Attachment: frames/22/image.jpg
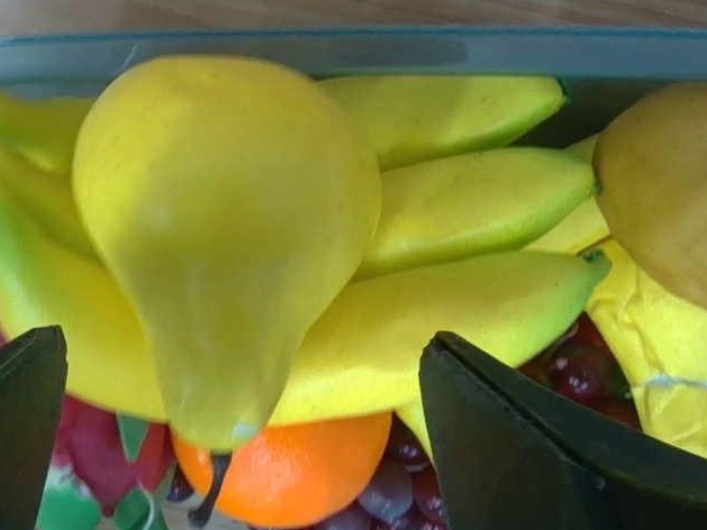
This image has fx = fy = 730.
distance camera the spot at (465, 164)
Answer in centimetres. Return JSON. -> {"value_cm": 20.9}
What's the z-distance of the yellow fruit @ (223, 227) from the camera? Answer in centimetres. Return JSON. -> {"value_cm": 14.3}
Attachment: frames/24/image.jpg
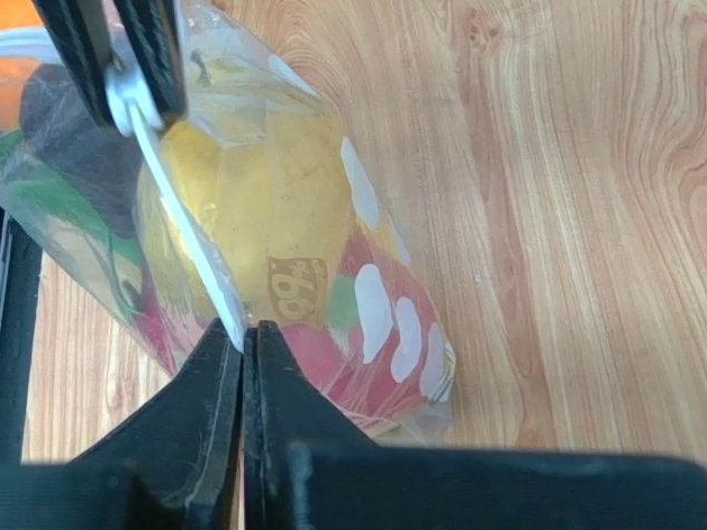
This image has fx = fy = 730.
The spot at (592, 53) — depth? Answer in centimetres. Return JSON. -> {"value_cm": 40.0}
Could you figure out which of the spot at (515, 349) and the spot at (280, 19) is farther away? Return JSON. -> {"value": "spot at (280, 19)"}
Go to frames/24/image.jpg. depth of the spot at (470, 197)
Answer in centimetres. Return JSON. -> {"value_cm": 38.3}
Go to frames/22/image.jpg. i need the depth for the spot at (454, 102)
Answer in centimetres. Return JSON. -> {"value_cm": 20.4}
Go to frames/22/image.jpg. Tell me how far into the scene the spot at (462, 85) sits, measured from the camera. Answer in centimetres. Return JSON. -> {"value_cm": 20.0}
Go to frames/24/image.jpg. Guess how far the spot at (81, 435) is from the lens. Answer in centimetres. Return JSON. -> {"value_cm": 37.4}
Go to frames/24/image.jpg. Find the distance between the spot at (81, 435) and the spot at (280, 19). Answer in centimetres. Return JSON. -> {"value_cm": 27.8}
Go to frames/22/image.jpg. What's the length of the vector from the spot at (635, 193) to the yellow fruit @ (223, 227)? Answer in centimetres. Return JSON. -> {"value_cm": 11.0}
